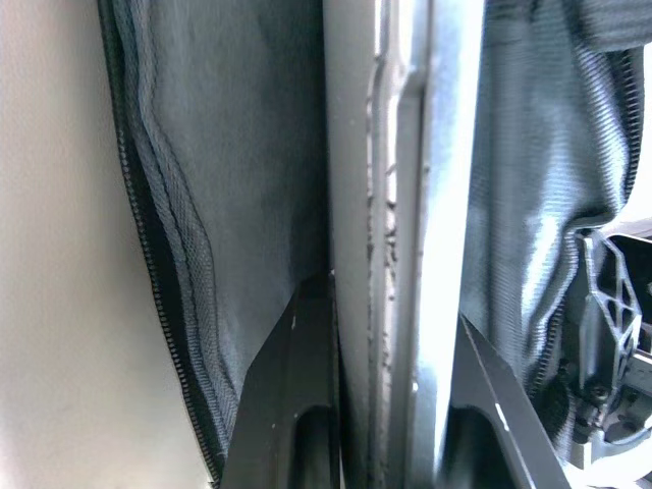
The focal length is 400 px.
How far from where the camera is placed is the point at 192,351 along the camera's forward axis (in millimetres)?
93

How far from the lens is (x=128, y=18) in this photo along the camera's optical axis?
72mm

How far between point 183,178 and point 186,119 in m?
0.01

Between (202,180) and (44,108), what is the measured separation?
0.111 ft

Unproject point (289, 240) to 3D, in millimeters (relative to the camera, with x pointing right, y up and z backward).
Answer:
(-8, 0, -94)

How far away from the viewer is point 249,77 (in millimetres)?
79

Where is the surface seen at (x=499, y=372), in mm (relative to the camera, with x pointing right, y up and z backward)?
(29, -21, -65)

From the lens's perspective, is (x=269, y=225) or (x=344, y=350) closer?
(x=344, y=350)

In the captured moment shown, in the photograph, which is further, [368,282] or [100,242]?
[100,242]

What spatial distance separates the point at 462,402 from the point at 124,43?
0.277ft

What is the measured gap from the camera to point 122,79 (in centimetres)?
7.4

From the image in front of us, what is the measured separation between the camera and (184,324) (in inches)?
3.61

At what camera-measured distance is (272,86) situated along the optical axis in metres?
0.08

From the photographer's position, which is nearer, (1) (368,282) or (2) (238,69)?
(1) (368,282)

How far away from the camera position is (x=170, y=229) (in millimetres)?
85

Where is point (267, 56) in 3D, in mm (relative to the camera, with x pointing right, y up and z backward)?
(-12, 37, -80)

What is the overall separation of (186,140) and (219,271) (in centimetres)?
2.9

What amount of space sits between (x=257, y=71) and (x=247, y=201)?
27mm

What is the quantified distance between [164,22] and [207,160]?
0.083 feet

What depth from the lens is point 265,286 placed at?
0.308 ft

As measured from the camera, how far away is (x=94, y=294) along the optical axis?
9.3 cm
